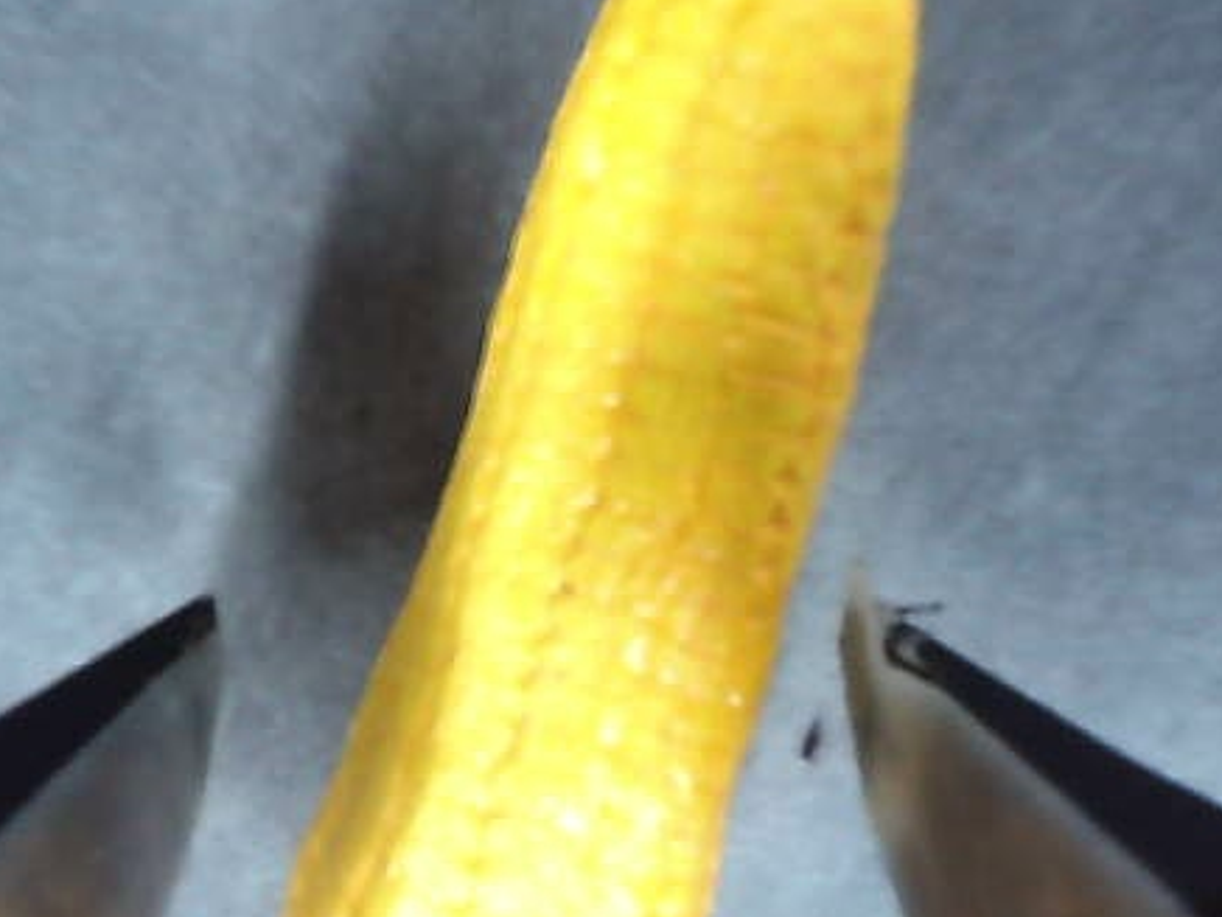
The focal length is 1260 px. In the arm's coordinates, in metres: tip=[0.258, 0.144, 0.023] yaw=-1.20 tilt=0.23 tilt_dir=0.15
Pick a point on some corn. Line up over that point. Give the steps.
Corn: at (531, 792)
Where the gripper would land: (542, 632)
Error right in the picture ≈ -0.002 m
Error up in the picture ≈ -0.008 m
Picture right, in the arm's axes = (cos(yaw), sin(yaw)) = (cos(-1.20), sin(-1.20)) = (0.362, -0.932)
Picture up, in the arm's axes = (-sin(yaw), cos(yaw)) = (0.932, 0.362)
Move = error right * picture right + error up * picture up = -0.002 * (0.362, -0.932) + (-0.008) * (0.932, 0.362) = (-0.008, -0.001) m
Goal = tip + move = (0.258, 0.144) + (-0.008, -0.001) = (0.250, 0.143) m
Length of the move = sqrt((-0.008)^2 + (-0.001)^2) = 0.008 m
Lined up already (within 0.02 m)? 0.008 < 0.02, so yes
